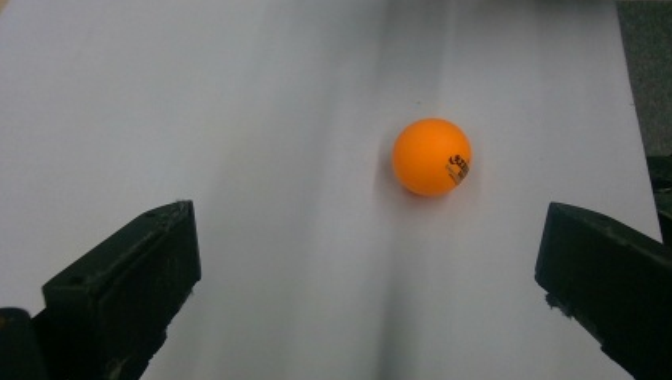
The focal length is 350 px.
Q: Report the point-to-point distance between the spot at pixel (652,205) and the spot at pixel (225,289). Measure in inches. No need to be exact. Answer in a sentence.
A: The estimated distance from the spot at pixel (225,289) to the spot at pixel (652,205) is 9 inches.
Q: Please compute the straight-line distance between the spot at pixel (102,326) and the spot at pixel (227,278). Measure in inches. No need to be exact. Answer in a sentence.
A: Measured in 3D, the distance from the spot at pixel (102,326) to the spot at pixel (227,278) is 6 inches.
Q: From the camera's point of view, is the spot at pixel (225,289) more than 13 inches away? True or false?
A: False.
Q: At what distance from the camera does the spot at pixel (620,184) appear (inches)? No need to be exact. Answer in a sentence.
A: The scene depth at the spot at pixel (620,184) is 7 inches.
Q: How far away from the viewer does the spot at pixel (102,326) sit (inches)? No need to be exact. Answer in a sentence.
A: The camera sees the spot at pixel (102,326) at a depth of 2 inches.
